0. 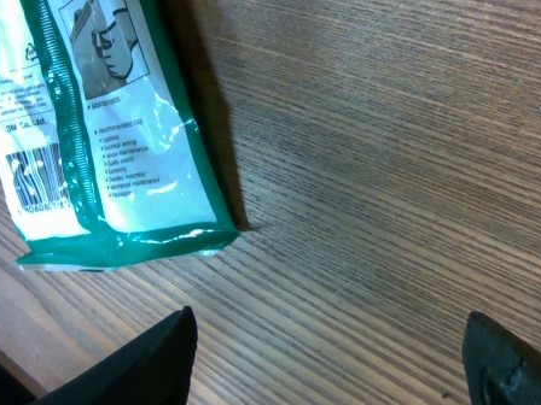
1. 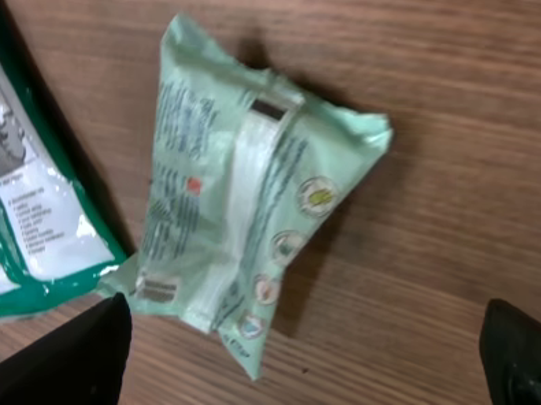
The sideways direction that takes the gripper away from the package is right.
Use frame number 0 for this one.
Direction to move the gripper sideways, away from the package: right.
